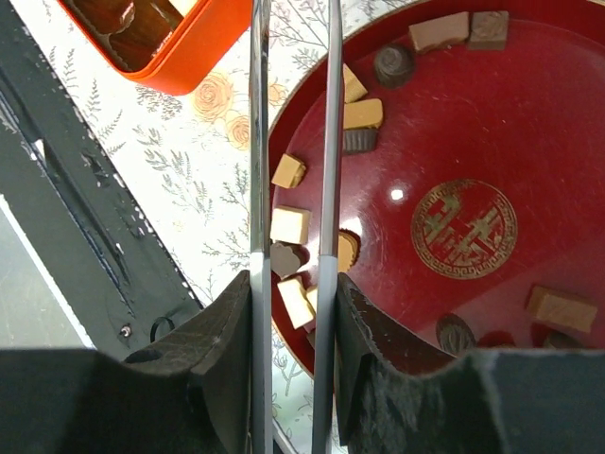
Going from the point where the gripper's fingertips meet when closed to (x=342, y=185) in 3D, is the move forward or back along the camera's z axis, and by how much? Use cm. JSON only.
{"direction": "forward", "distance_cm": 15.5}

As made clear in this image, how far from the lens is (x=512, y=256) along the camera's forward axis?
0.920 feet

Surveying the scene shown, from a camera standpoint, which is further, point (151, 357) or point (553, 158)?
point (553, 158)

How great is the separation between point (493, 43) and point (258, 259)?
232 mm

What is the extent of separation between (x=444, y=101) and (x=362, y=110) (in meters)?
0.057

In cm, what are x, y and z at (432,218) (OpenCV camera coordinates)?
(9.2, -0.6, 29.1)

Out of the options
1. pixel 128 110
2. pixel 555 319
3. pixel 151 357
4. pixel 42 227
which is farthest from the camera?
pixel 42 227

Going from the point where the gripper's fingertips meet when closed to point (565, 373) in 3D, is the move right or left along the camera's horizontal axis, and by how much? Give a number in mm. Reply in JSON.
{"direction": "right", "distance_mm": 25}

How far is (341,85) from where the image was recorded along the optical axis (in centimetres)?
13.0

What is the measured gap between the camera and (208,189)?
13.23 inches

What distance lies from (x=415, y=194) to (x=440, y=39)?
101 millimetres

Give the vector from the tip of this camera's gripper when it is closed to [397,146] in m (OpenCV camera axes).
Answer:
(0.070, -0.077, 0.142)

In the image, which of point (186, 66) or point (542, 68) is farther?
point (186, 66)

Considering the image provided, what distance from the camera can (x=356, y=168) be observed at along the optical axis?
30.0 cm

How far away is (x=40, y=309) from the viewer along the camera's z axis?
38.9 cm

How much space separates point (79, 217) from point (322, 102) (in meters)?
0.243

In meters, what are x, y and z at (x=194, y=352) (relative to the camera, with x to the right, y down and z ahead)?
(-0.021, 0.024, 0.077)

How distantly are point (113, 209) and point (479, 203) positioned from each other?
0.982 feet

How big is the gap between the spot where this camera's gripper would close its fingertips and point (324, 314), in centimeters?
3.3

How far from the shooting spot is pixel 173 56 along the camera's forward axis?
0.280 m

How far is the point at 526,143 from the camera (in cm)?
27.1

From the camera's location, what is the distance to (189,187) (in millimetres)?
340

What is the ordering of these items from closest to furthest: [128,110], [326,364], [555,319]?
1. [326,364]
2. [555,319]
3. [128,110]

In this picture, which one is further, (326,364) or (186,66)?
(186,66)

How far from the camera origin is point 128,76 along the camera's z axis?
283 mm

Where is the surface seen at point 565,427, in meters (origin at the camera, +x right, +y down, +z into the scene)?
(0.020, 0.015, 0.031)

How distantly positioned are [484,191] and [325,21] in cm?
16.6
